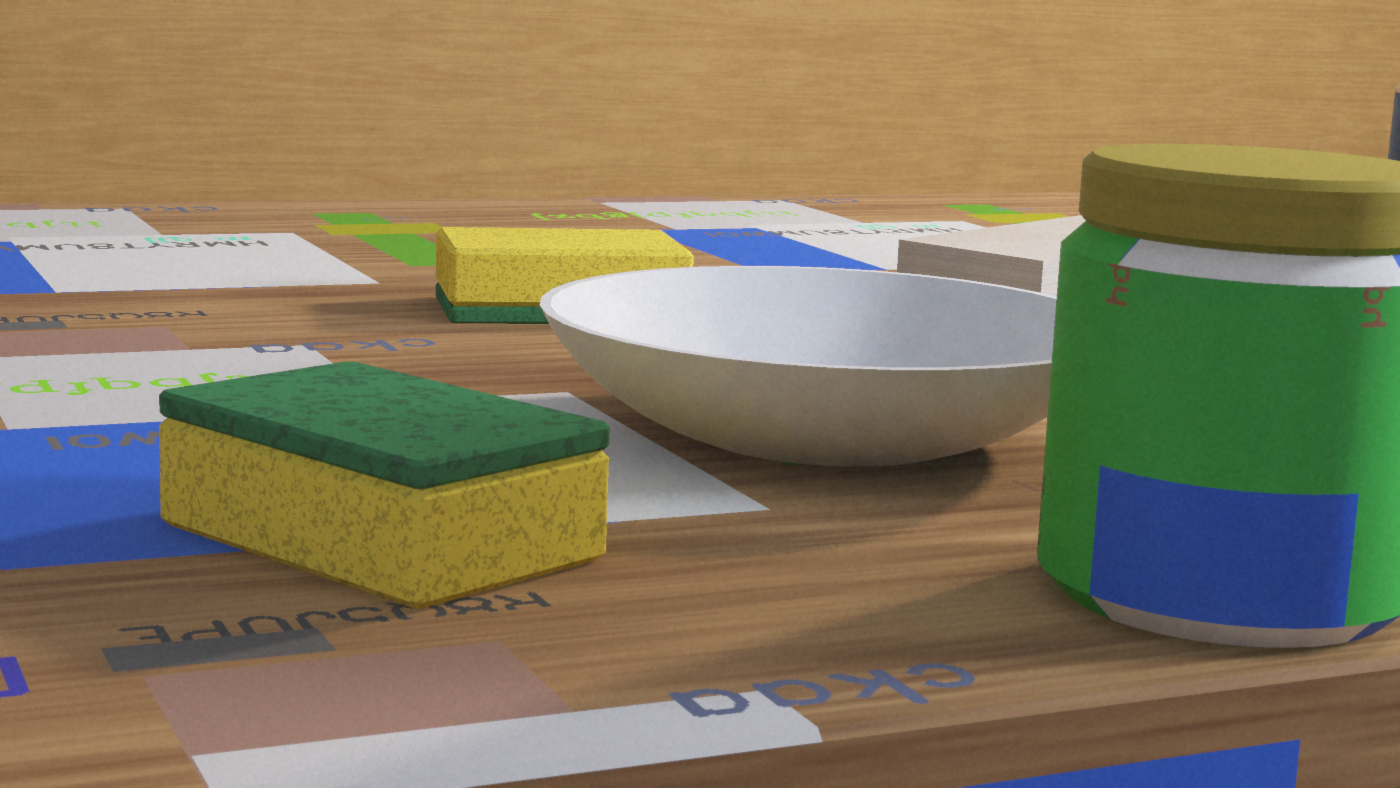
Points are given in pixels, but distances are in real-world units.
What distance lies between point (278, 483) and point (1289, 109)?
135.41 inches

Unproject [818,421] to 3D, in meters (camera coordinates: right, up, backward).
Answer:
(0.030, -0.007, -0.541)

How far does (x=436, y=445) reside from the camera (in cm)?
44.8

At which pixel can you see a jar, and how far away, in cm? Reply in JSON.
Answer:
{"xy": [1228, 395], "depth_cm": 42.6}

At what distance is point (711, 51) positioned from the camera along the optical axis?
131.15 inches

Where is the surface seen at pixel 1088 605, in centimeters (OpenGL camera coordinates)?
(8.2, -4.5, -45.8)

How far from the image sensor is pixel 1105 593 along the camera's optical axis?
17.61 inches

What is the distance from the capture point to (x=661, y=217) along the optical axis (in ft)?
3.506

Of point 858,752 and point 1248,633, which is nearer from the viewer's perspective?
point 858,752

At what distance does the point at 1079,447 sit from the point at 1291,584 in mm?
51

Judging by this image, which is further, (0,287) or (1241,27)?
(1241,27)

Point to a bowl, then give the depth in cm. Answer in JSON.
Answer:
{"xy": [815, 332], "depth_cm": 67.4}

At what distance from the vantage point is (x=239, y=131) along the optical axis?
10.259 ft

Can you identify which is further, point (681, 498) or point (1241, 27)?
point (1241, 27)

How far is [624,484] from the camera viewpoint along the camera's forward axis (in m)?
0.549

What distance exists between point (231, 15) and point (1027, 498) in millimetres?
2706

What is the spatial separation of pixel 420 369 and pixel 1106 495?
29.3cm

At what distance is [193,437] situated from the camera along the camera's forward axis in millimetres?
481

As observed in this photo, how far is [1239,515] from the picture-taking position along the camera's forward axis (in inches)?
16.92
